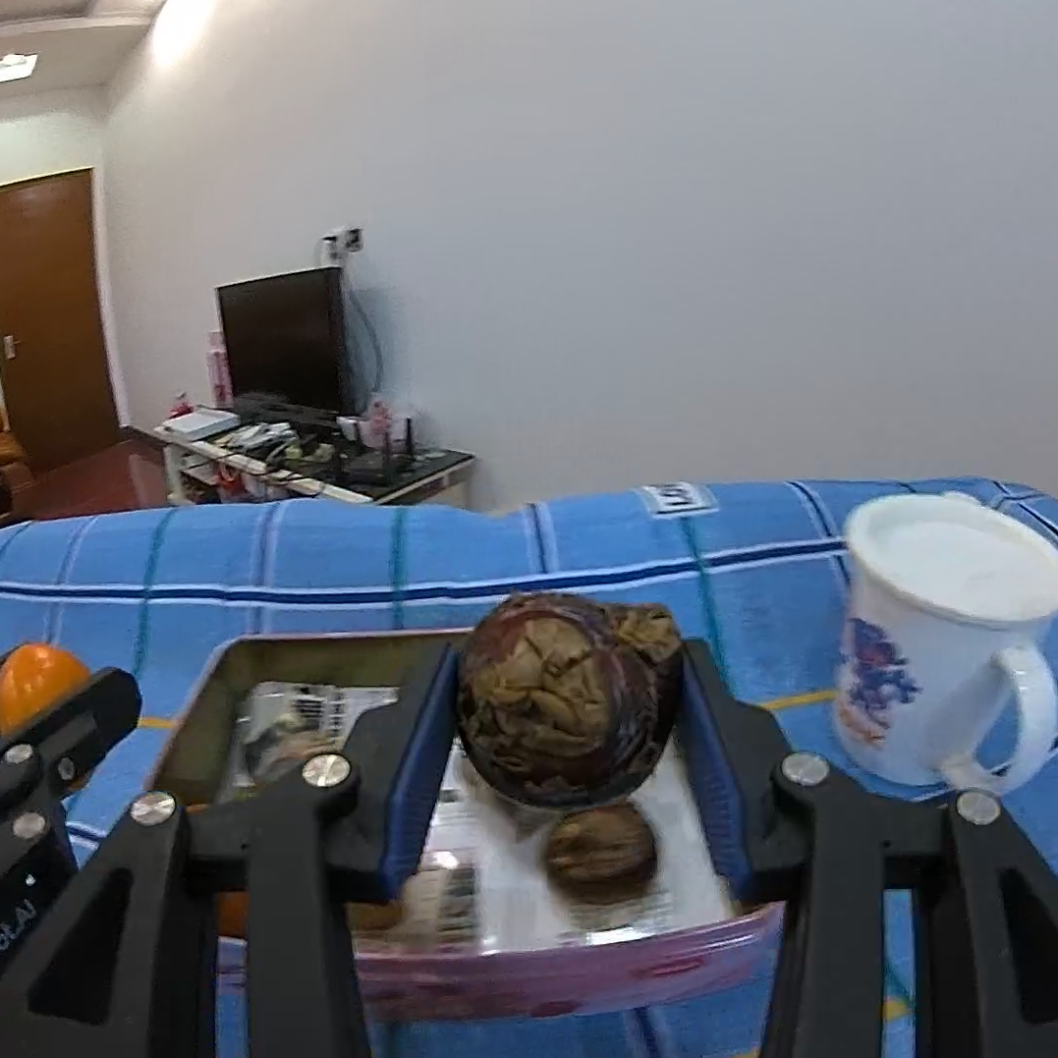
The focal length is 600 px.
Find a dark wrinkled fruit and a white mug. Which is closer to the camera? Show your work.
Dark wrinkled fruit: pixel (565, 681), depth ~ 9.8 cm
White mug: pixel (958, 587), depth ~ 17.7 cm
Comparison: 9.8 < 17.7
Closer: dark wrinkled fruit
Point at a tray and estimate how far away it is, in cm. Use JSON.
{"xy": [482, 938], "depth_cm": 15.6}
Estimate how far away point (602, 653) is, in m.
0.102
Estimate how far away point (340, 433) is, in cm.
164.5
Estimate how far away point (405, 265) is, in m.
1.555
